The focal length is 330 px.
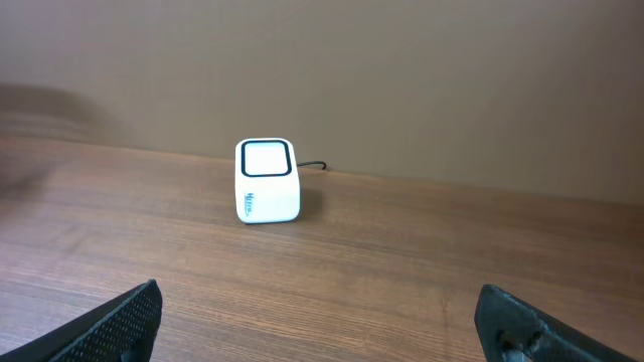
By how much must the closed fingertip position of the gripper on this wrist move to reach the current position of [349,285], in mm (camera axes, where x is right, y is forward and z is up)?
(34, 265, -81)

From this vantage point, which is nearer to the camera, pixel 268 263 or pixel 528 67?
pixel 268 263

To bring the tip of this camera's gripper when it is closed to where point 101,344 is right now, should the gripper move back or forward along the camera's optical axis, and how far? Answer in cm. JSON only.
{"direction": "back", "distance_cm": 2.5}

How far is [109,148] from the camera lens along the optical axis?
28.08 inches

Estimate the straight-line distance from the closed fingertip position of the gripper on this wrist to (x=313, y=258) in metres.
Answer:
0.311

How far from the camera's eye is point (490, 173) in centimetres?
58.3

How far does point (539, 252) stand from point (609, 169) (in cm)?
25.2

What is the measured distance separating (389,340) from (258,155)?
30.6cm

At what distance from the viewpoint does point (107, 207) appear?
49.2cm

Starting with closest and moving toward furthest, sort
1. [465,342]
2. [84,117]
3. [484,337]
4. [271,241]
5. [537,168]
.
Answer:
[484,337], [465,342], [271,241], [537,168], [84,117]

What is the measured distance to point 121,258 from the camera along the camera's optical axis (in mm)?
386

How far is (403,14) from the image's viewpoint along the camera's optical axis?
50.2 cm

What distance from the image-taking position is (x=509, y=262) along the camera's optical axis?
0.403 metres

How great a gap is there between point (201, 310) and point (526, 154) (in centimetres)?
55.4

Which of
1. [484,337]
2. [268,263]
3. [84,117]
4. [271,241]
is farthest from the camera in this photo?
[84,117]

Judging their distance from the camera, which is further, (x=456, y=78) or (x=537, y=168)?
(x=537, y=168)

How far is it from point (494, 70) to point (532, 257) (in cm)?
28.8

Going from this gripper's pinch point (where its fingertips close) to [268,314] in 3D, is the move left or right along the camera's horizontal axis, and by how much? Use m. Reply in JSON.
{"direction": "left", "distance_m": 0.050}

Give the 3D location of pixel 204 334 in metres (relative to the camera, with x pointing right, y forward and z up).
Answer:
(-0.104, 0.297, -0.141)

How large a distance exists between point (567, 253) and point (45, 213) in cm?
72.4

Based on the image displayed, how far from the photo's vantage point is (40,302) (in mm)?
324

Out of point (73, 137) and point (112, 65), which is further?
point (73, 137)

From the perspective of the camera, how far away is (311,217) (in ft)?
1.586

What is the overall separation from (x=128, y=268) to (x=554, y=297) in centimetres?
47.8

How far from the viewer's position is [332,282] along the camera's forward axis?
36.4 centimetres

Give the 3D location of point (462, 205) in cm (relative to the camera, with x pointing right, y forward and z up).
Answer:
(23.3, 52.9, -4.2)

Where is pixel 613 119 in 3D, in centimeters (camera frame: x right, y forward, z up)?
(45.9, 50.4, 9.5)
